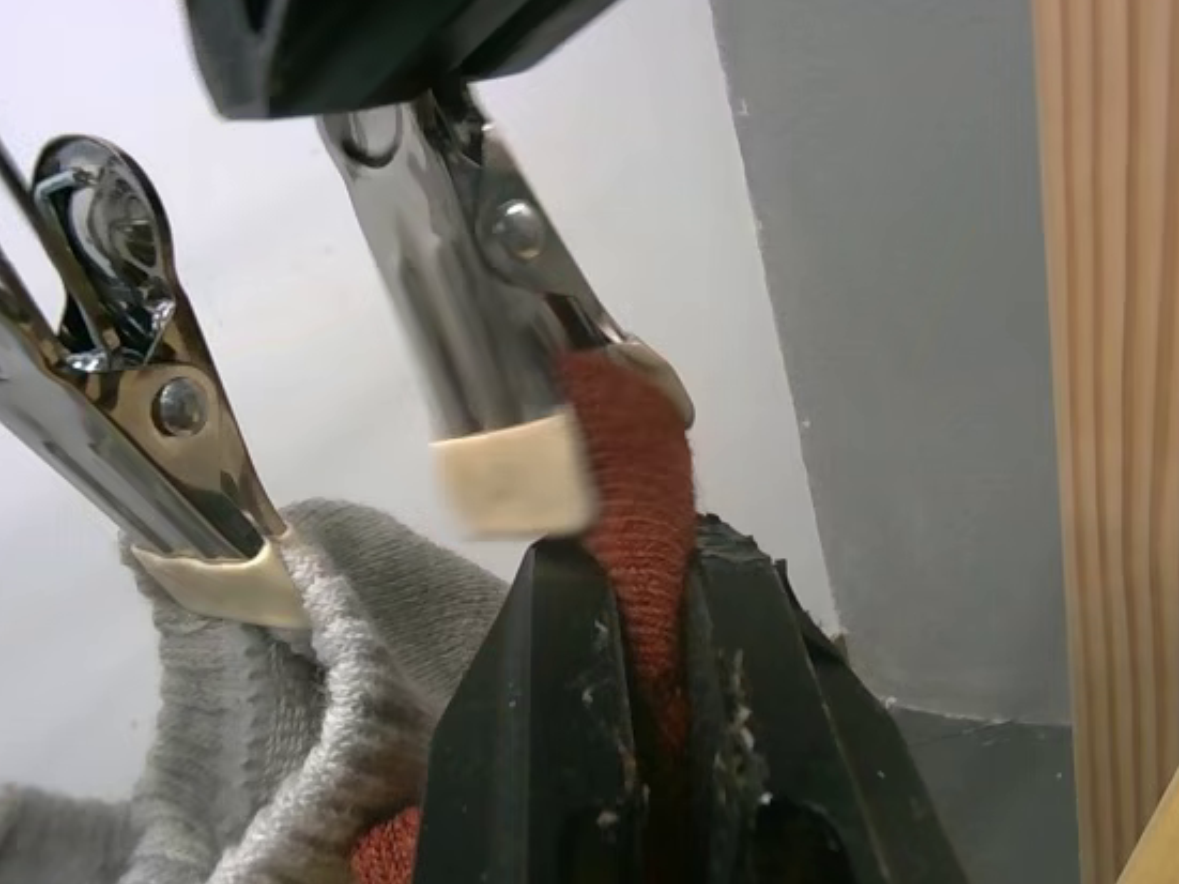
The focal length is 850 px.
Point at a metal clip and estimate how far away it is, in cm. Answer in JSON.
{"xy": [491, 292], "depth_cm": 8.5}
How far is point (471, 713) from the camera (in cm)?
6.8
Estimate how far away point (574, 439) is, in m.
0.083
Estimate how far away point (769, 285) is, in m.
0.942
